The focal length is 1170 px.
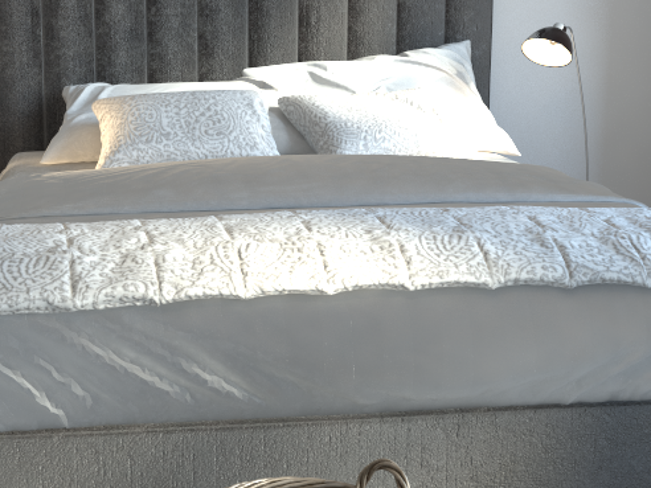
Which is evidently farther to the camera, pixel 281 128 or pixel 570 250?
pixel 281 128

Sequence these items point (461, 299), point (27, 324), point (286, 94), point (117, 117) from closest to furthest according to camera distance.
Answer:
point (27, 324) < point (461, 299) < point (117, 117) < point (286, 94)

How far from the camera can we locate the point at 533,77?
13.9 feet

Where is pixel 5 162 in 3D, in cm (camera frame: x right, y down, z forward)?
(-105, -27, 377)

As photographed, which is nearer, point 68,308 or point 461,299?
point 68,308

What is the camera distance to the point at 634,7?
4.27 meters

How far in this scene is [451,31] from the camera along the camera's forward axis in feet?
13.1

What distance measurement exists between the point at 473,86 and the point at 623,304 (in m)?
1.89

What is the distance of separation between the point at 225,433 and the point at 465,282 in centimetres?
47

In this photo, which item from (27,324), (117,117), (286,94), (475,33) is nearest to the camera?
(27,324)

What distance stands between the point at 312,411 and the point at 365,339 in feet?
0.53

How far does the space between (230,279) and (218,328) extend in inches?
3.3

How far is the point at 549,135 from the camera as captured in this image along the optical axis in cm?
430

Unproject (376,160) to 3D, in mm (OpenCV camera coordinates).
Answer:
(125, -207, 2920)

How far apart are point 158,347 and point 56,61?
2073 mm

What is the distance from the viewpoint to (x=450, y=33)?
398 cm

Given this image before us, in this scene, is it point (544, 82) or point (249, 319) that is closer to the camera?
point (249, 319)

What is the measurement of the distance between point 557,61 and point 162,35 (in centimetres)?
126

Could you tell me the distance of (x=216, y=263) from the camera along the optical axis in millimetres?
1964

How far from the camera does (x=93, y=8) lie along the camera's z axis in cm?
373

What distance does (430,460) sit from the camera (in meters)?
2.04

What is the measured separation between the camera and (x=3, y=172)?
3402mm

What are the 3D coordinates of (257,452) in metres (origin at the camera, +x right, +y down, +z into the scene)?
(-0.11, 0.35, 1.97)
